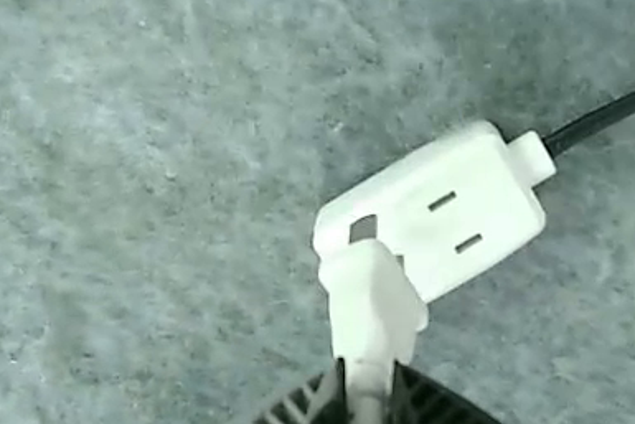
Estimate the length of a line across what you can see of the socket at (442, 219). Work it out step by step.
True size ≈ 3.3 cm
Edges: (405, 157), (476, 274)
Size in pixels = √((476 - 405)² + (274 - 157)²) = 137 px
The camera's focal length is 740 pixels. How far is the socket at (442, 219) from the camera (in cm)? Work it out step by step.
Distance = focal length · true size / size in pixels = 740 · 3.3 / 137 = 17.8 cm
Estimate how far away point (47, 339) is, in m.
0.20
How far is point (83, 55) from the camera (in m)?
0.17
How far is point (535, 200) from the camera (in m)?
0.17
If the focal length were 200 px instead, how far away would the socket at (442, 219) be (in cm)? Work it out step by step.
Distance = focal length · true size / size in pixels = 200 · 3.3 / 137 = 4.8 cm
